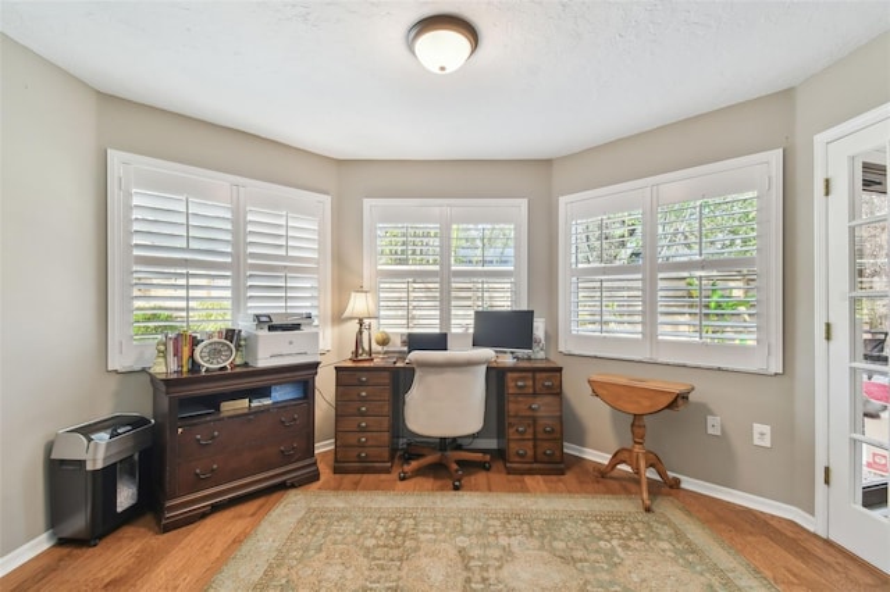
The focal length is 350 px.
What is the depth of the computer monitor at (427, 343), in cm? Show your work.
Opposite edges: (406, 342), (447, 341)
Real size ≈ 33.7 cm
Apparent size = √((447 - 406)² + (342 - 341)²) = 41 px
Distance = focal length · real size / apparent size = 350 · 33.7 / 41 = 287.7 cm
